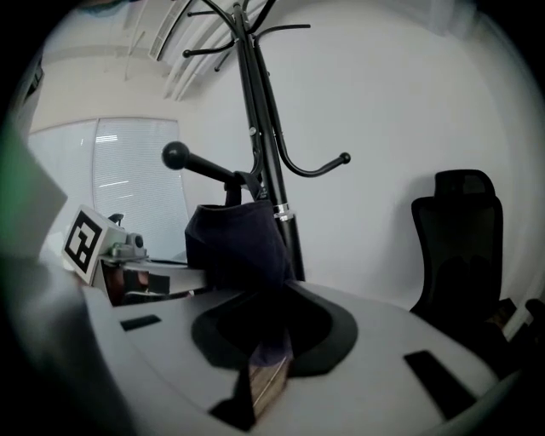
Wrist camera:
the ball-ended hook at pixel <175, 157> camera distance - 7.3 cm
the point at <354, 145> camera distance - 57.6 cm
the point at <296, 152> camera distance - 77.2 cm
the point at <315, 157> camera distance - 71.6 cm
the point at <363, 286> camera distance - 68.9 cm
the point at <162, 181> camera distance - 121.5 cm
